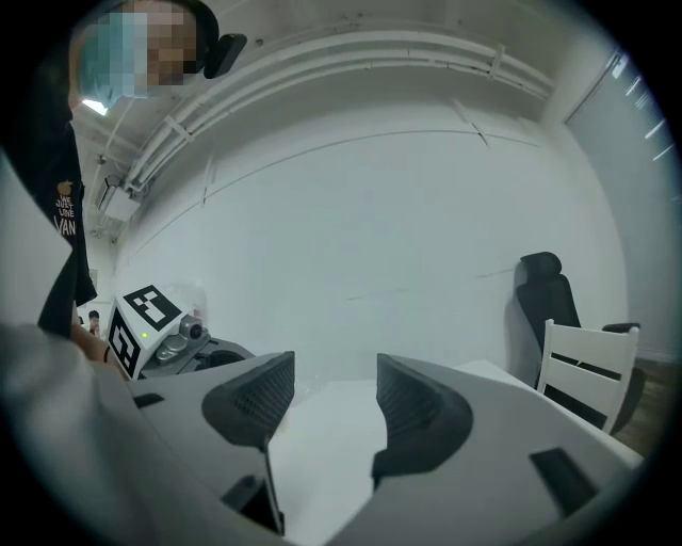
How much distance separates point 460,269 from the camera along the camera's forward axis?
0.735 metres

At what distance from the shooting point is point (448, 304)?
0.729m

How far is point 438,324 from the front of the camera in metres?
0.727

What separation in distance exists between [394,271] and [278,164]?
1133 millimetres

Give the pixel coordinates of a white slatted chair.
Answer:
(588,368)

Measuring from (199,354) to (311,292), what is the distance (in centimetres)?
73.2

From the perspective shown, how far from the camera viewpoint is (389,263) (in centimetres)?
81.1

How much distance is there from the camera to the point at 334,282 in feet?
2.806

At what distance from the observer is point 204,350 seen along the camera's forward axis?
149 mm

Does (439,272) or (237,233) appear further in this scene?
(237,233)

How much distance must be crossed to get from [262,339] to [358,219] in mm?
922

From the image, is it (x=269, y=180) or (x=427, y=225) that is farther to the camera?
(x=269, y=180)

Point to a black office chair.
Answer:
(546, 293)

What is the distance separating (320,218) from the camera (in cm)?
91.6

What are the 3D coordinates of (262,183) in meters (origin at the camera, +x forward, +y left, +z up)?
(1.048, 0.576, 0.670)

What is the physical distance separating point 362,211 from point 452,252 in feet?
1.771

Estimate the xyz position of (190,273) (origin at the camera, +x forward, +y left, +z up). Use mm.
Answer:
(1107, 1306, -1)

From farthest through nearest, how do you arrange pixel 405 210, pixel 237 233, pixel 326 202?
pixel 237 233
pixel 326 202
pixel 405 210

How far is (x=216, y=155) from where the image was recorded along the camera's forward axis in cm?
128.0
